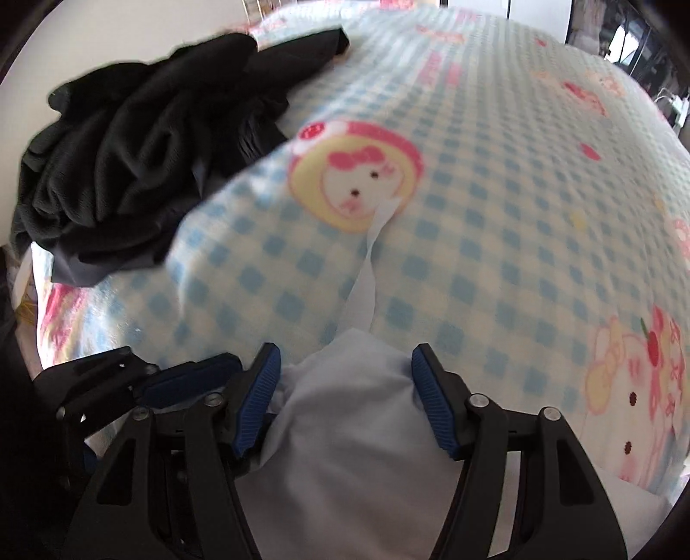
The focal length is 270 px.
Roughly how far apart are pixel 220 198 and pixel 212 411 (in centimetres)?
18.1

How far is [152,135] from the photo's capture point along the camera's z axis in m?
0.14

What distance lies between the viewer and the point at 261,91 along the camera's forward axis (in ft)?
0.72

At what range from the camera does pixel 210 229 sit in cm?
17.5

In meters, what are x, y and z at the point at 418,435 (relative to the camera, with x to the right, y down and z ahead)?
(0.031, 0.062, 0.092)

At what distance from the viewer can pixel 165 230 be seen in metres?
0.18

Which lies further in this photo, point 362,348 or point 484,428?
point 362,348

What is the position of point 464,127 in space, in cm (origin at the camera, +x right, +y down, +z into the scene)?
(12.3, -15.8, 21.6)

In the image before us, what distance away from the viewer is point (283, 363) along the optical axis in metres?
0.13

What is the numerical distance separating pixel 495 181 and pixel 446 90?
0.19 meters

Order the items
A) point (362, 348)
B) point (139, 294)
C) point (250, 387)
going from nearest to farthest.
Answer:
point (250, 387), point (362, 348), point (139, 294)

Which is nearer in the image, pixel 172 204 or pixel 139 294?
pixel 139 294

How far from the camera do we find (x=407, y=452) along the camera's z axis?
90 mm

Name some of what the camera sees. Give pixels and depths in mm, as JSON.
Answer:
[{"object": "blue-checked cartoon bed sheet", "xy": [496, 216], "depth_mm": 162}]

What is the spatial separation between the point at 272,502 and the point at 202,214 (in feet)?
0.66

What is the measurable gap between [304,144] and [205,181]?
95mm

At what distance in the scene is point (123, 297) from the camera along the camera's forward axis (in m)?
0.14

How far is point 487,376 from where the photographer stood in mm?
116
